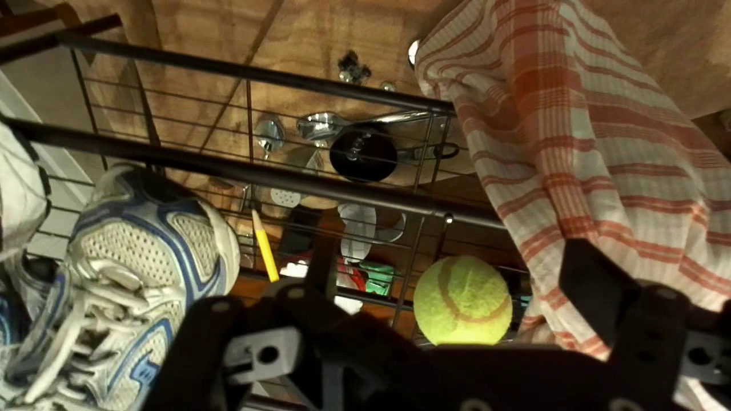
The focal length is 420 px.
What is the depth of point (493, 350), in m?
0.095
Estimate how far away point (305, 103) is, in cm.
57.1
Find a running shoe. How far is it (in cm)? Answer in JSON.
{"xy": [137, 245], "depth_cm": 25.2}
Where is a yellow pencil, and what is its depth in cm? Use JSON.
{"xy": [266, 250], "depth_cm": 31.3}
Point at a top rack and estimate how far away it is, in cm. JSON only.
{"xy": [343, 189], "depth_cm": 27.1}
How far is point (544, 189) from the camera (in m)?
0.257
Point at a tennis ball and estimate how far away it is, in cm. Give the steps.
Location: (462, 300)
Endpoints: (413, 300), (511, 299)
Apparent size = √((511 − 413)² + (300 − 299)²) = 98 px
True size ≈ 6.1 cm
Depth = focal length × true size ÷ apparent size = 420 × 6.1 ÷ 98 = 26.1 cm
